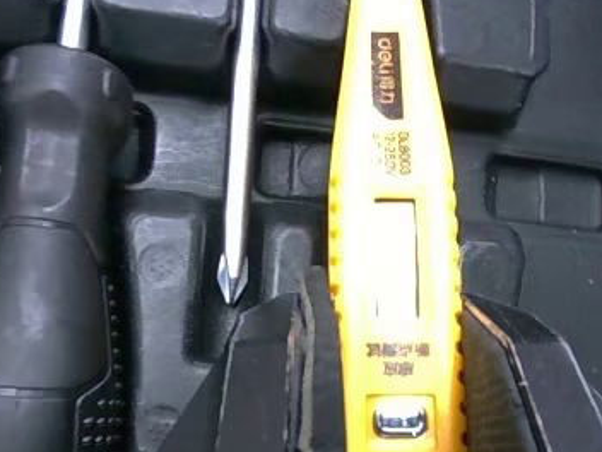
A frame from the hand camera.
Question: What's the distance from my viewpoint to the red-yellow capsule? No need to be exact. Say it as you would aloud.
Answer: no red-yellow capsule in view

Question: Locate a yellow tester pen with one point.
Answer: (395, 190)

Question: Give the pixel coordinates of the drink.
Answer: no drink in this image

